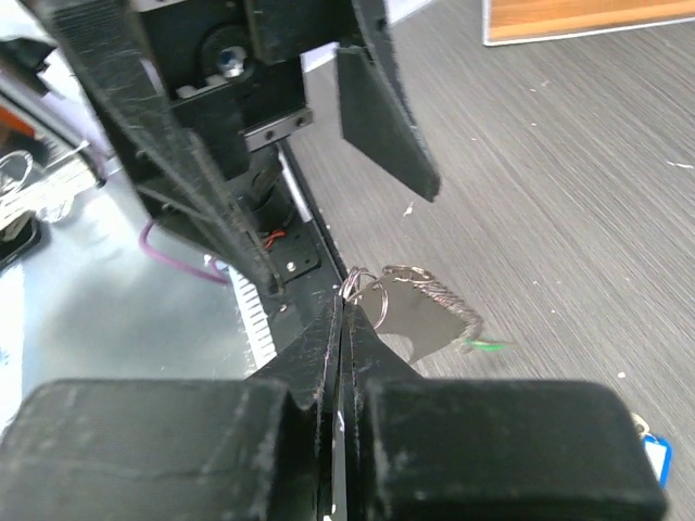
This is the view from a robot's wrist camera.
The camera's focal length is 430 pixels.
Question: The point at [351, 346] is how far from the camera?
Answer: About 10.1 centimeters.

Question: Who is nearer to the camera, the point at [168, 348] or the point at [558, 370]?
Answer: The point at [558, 370].

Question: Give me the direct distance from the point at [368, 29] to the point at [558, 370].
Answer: About 34.9 centimeters.

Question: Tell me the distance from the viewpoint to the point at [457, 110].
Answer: About 55.8 centimeters.

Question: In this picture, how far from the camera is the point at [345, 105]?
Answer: About 22.5 centimeters.

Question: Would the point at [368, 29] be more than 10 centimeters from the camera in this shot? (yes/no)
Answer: Yes.

